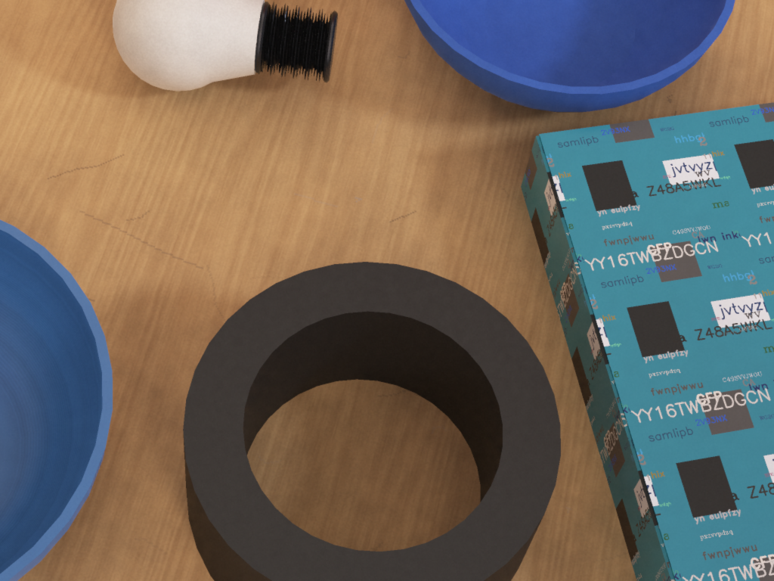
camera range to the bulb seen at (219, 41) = 56.1cm
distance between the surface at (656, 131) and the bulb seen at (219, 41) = 15.1cm
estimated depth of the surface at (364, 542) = 51.6cm
